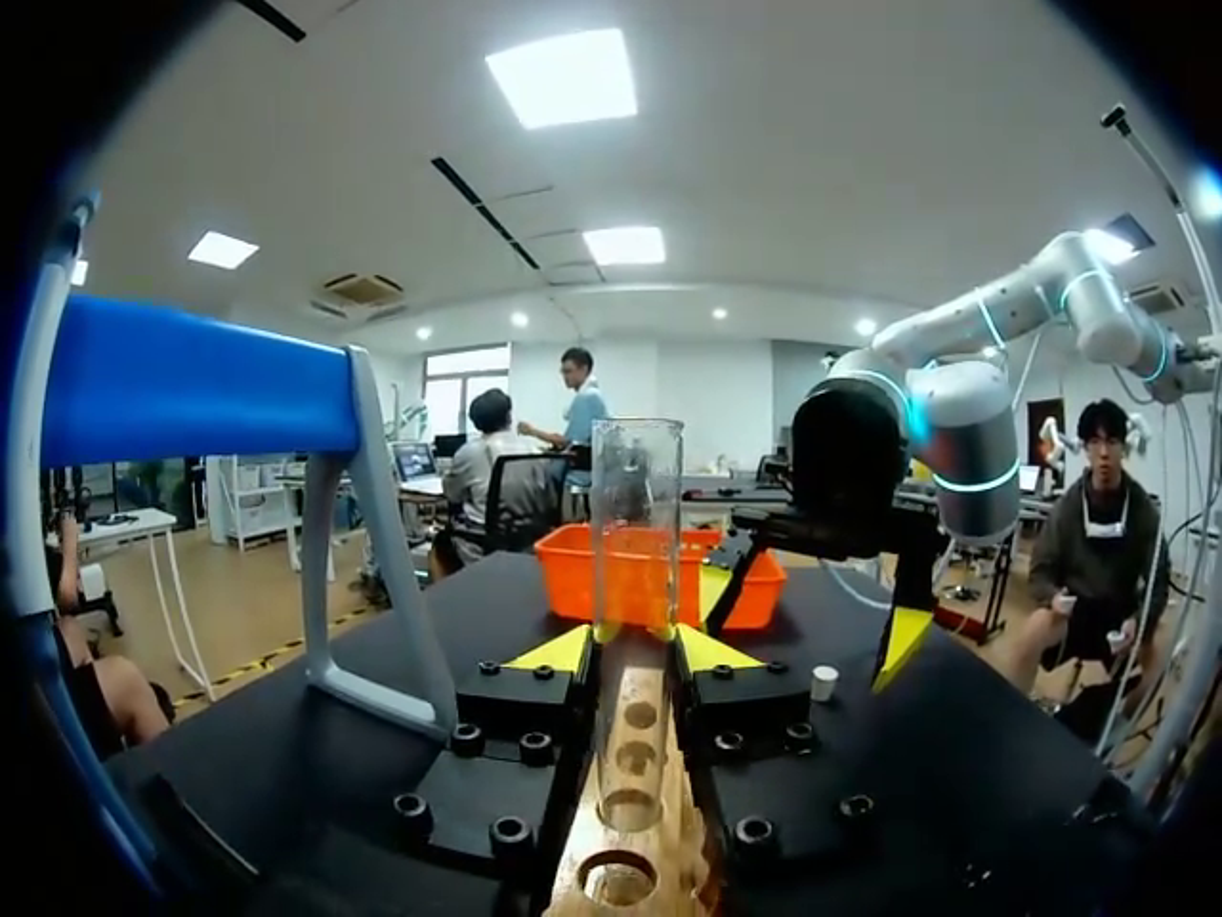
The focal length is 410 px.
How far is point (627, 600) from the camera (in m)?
0.092
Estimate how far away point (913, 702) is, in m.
0.249
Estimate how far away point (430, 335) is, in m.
4.748
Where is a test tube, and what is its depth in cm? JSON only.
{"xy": [638, 453], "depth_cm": 9.1}
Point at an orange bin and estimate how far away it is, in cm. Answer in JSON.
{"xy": [566, 554], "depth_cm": 44.5}
